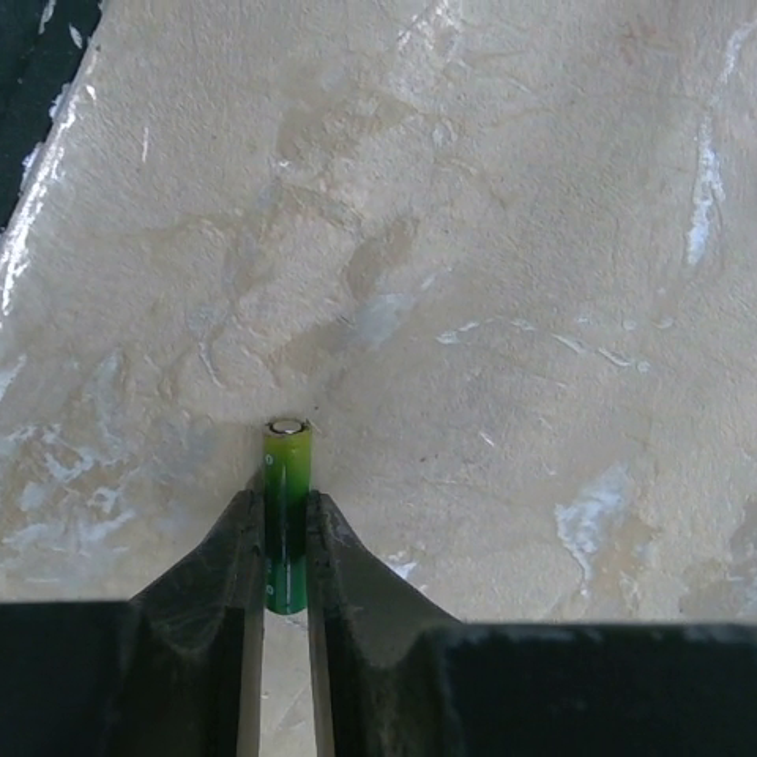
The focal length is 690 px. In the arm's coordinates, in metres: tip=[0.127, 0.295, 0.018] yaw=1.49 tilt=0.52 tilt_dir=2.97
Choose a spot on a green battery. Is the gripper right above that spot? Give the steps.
Green battery: at (286, 461)
Where the gripper would land: (287, 498)
Offset right in the picture ~ -0.001 m
Offset up in the picture ~ 0.011 m
Picture right, in the arm's axes = (cos(yaw), sin(yaw)) = (cos(1.49), sin(1.49)) = (0.081, 0.997)
Picture up, in the arm's axes = (-sin(yaw), cos(yaw)) = (-0.997, 0.081)
Move = offset right * picture right + offset up * picture up = -0.001 * (0.081, 0.997) + 0.011 * (-0.997, 0.081) = (-0.011, 0.000) m
Target = tip + move = (0.127, 0.295) + (-0.011, 0.000) = (0.116, 0.295) m
Distance to move = sqrt((-0.011)**2 + 0.000**2) = 0.011 m
Lined up (within 0.02 m)? 0.011 < 0.02, so yes
